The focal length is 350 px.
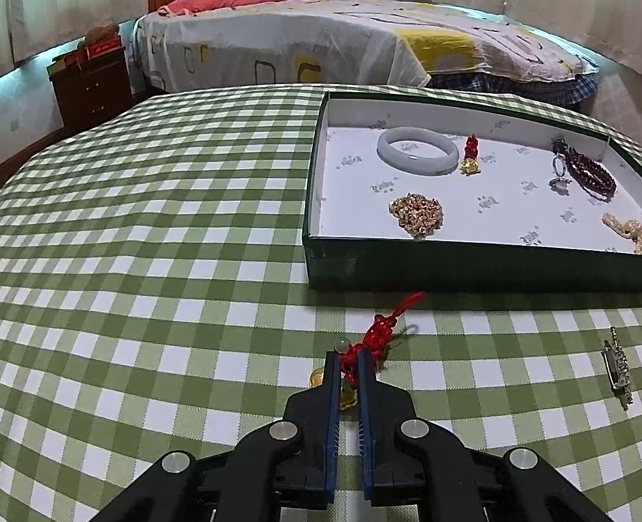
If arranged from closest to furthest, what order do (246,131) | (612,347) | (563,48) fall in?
(612,347), (246,131), (563,48)

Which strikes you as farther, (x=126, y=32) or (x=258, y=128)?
(x=126, y=32)

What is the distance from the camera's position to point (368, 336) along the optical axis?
145mm

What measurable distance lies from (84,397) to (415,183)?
24.9cm

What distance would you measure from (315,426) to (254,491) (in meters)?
0.025

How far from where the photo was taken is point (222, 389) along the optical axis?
13.9 centimetres

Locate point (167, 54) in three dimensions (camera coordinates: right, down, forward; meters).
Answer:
(-0.710, -0.930, 1.265)

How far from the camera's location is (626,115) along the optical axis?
1.095 metres

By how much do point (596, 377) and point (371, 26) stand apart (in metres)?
0.611

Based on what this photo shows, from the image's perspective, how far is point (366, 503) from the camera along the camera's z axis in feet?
0.341

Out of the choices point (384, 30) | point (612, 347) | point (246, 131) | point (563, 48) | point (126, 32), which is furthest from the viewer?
point (126, 32)

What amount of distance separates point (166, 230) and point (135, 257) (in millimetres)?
29

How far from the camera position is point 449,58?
1.801 ft

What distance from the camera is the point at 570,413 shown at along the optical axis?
0.119m

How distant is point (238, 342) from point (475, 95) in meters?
0.515

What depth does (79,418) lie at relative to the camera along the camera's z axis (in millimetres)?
123

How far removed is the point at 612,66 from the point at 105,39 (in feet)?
8.755

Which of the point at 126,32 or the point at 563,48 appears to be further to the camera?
the point at 126,32

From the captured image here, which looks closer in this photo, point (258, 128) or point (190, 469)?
point (190, 469)

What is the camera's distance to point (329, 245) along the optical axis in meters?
0.152

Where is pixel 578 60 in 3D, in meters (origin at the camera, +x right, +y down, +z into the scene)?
(1.103, -0.910, 1.026)

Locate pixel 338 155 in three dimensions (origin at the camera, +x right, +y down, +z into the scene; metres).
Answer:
(0.013, -0.086, 0.275)

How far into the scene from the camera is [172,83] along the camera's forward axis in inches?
52.68
